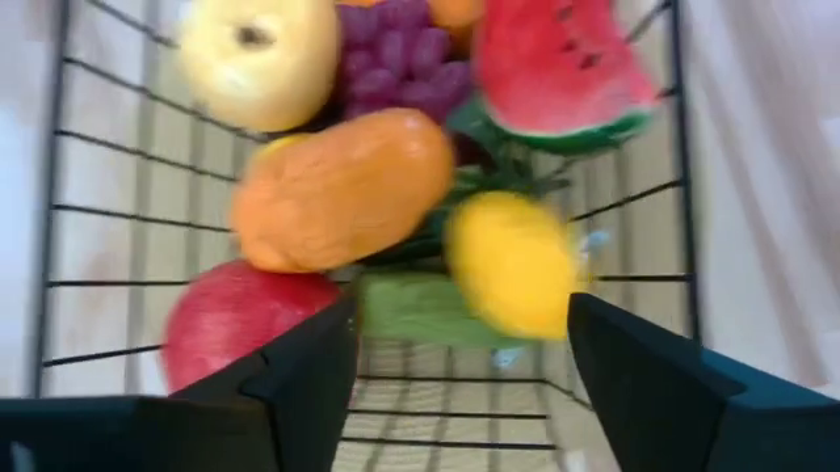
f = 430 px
gripper aim correction toward the pale yellow fruit: 0.081 m to the left and 0.066 m up
tool tip to the watermelon slice: 0.105 m
the red apple alignment move from the tool axis: 0.081 m to the left and 0.034 m down
the red apple depth from viewpoint: 0.167 m
distance, fingertips to the lemon: 0.065 m
the pale yellow fruit depth estimate: 0.178 m
